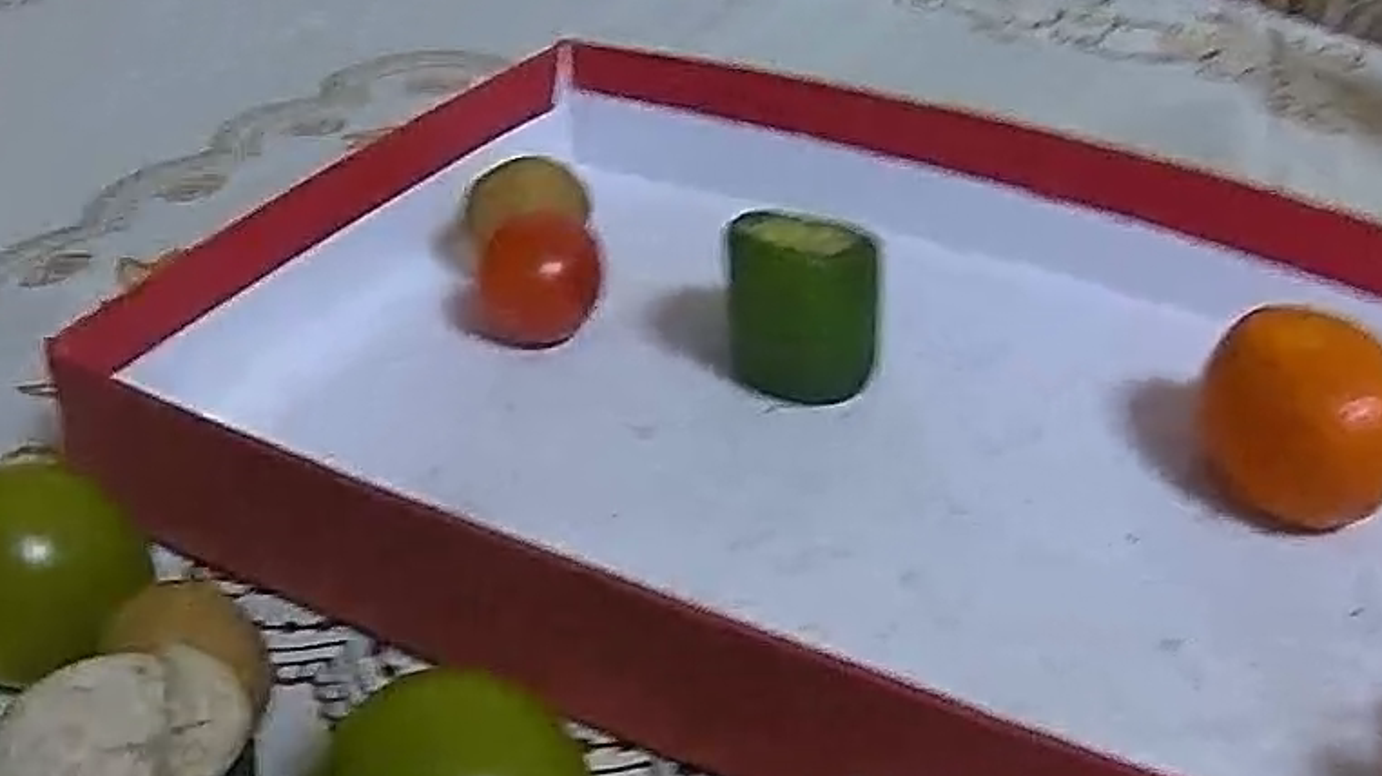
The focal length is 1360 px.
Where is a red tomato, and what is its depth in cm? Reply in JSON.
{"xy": [537, 276], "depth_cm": 26.6}
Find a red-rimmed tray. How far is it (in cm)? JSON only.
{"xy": [960, 611], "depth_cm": 21.0}
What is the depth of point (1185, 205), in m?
0.278
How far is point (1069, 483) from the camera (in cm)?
23.5
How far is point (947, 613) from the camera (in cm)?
21.0
